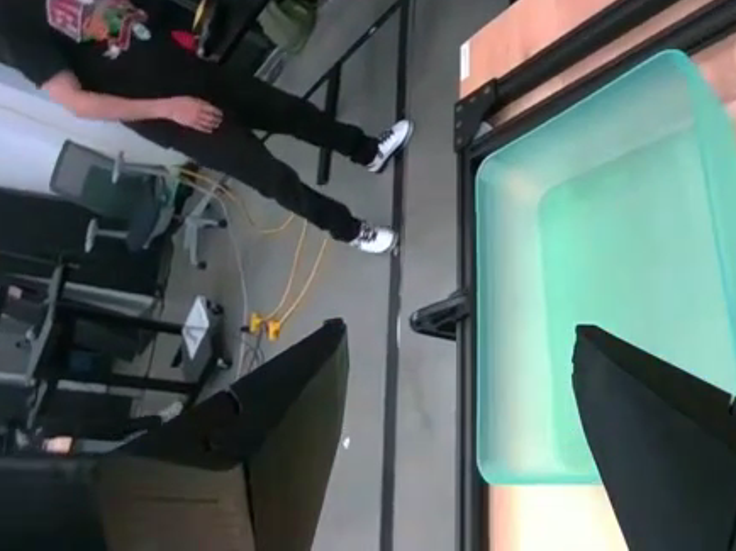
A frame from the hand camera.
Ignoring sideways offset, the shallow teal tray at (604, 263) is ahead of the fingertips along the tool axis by 29.1 cm.
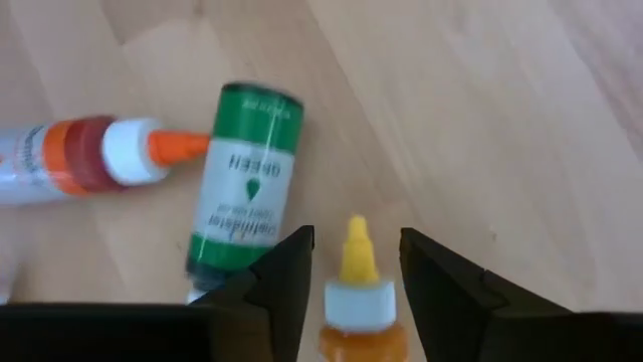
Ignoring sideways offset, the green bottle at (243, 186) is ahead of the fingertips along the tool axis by 1.6 cm.
